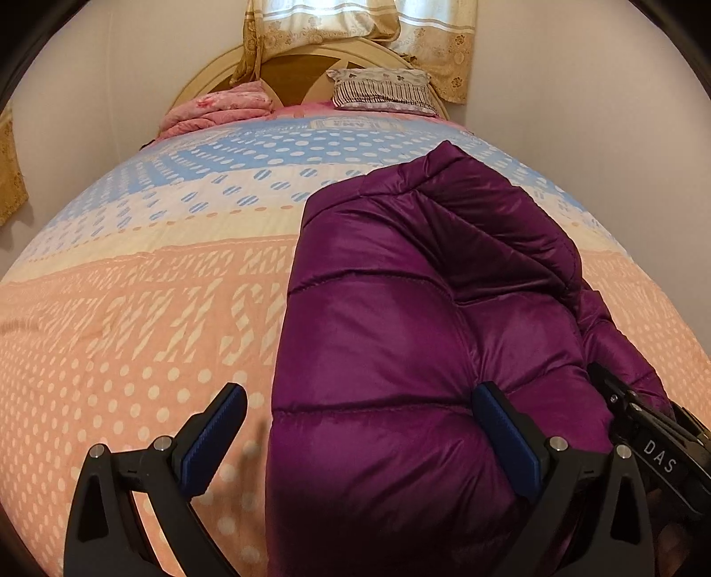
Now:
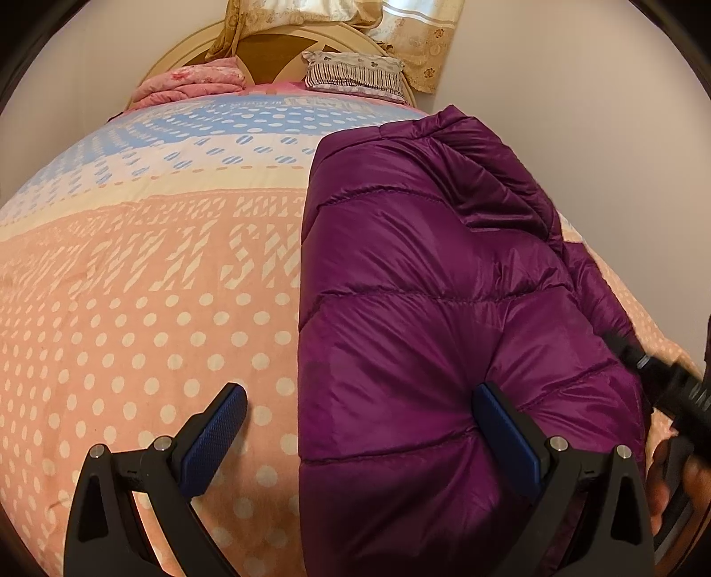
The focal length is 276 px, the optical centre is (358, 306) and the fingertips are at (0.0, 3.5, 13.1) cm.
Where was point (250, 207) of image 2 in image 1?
[258, 261]
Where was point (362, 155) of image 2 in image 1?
[337, 224]
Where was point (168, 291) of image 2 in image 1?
[170, 363]
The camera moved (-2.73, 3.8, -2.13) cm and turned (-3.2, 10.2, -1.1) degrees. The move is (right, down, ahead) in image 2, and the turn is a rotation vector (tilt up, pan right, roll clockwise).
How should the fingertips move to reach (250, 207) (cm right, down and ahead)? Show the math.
Same point in image 1: (258, 261)
Lens distortion: too large to triangulate
Depth by eye ~ 23.1 cm
Right of the camera ~ -10.0 cm
Down from the camera ~ -9.3 cm
Offset = (right, down, depth) - fingertips = (-10.0, -9.3, 23.1) - (0.0, 3.5, 13.1) = (-10.0, -12.8, 10.0) cm
Between the fingers? no
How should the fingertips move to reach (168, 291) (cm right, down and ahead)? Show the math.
Same point in image 1: (170, 363)
Lens distortion: too large to triangulate
Depth by eye ~ 15.1 cm
Right of the camera ~ -12.6 cm
Down from the camera ~ -1.0 cm
Offset = (right, down, depth) - fingertips = (-12.6, -1.0, 15.1) - (0.0, 3.5, 13.1) = (-12.6, -4.5, 2.0) cm
Between the fingers? no
